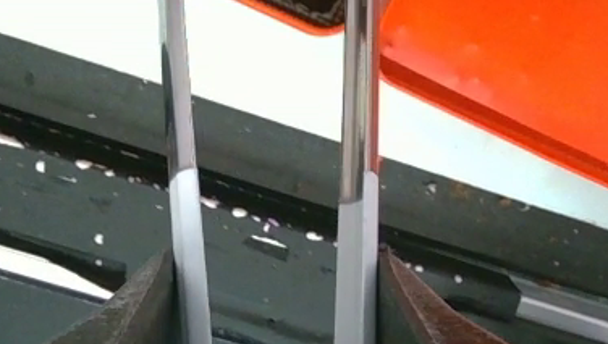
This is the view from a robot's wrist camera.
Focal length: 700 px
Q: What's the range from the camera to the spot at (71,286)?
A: Roughly 29.9 cm from the viewpoint.
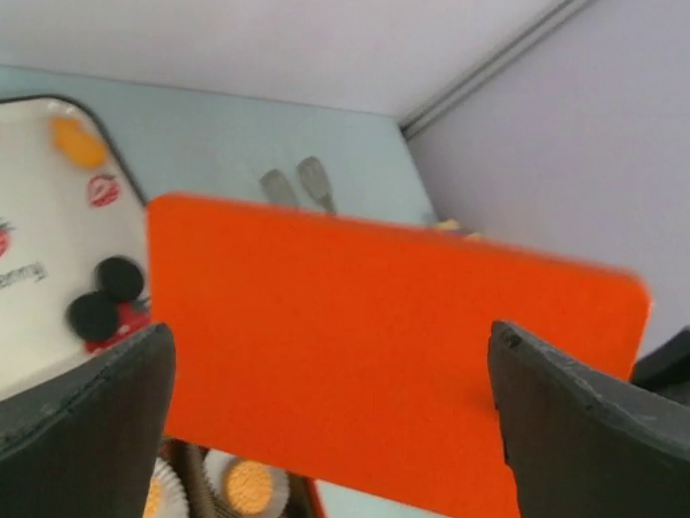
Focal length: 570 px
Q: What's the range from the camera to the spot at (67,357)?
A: Roughly 48.5 cm from the viewpoint.
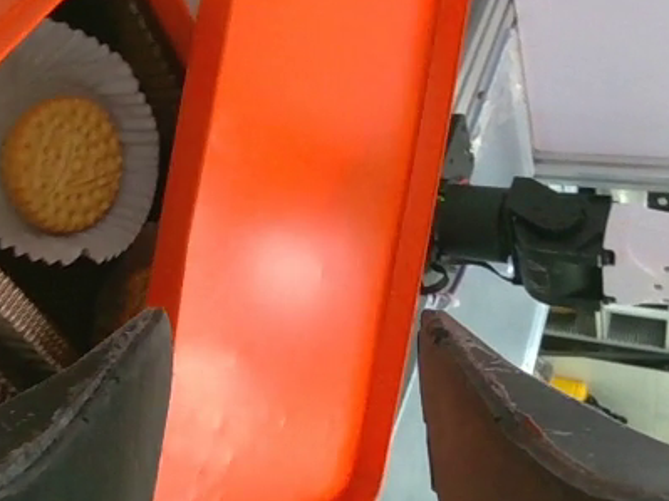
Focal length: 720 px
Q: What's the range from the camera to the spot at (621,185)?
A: Roughly 93.0 cm from the viewpoint.
